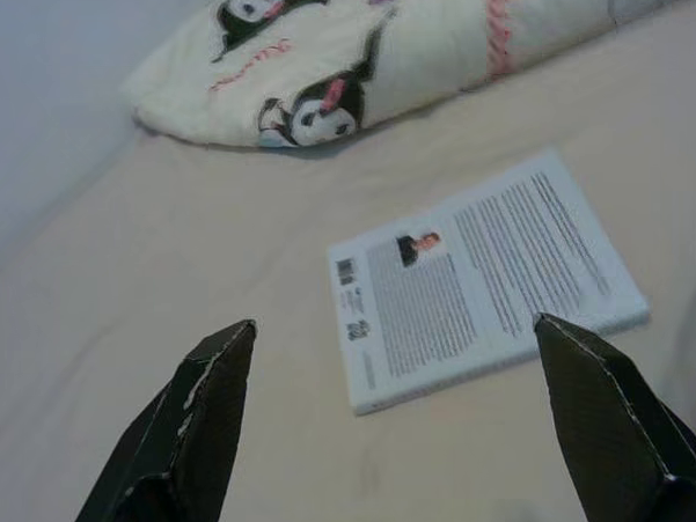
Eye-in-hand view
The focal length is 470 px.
- closer to viewer the book @ (x=478, y=281) vs the point at (x=299, y=324): The book @ (x=478, y=281)
- camera distance the point at (x=105, y=322) minus the point at (x=695, y=279): 0.26 metres
- distance from the point at (x=666, y=367) to the point at (x=445, y=97): 0.37 metres
- the point at (x=445, y=97) camera range: 0.54 metres
- the point at (x=59, y=374) observed depth: 0.53 metres
- the point at (x=666, y=367) depth from viewpoint: 0.27 metres
- the point at (x=508, y=257) depth from viewpoint: 0.34 metres
- the book @ (x=478, y=281) to the point at (x=299, y=324) dist: 0.16 metres
